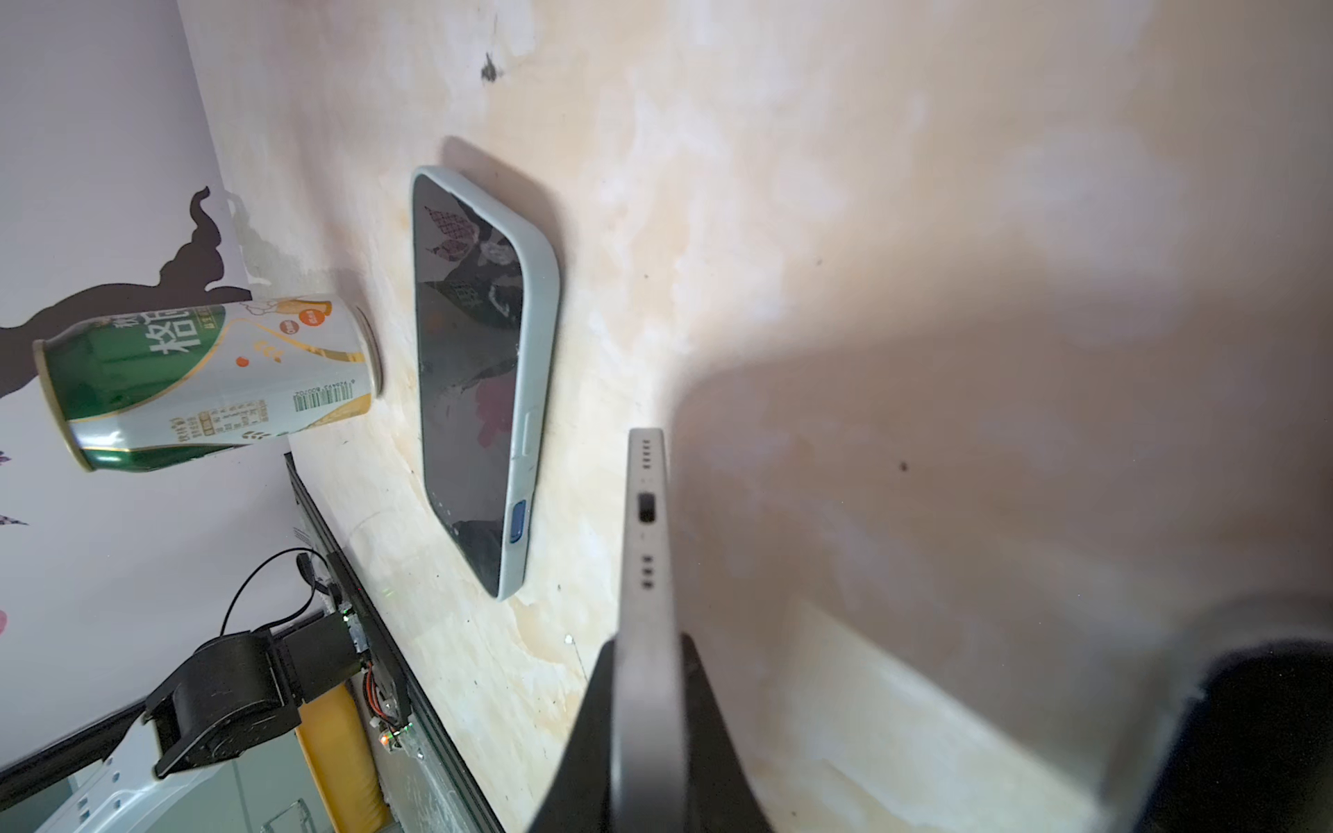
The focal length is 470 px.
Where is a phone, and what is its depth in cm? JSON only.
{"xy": [488, 273], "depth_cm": 13.4}
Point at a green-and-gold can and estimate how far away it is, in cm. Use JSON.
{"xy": [169, 386], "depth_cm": 19.6}
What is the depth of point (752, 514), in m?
0.103
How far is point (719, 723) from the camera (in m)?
0.069
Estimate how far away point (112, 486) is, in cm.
55.7
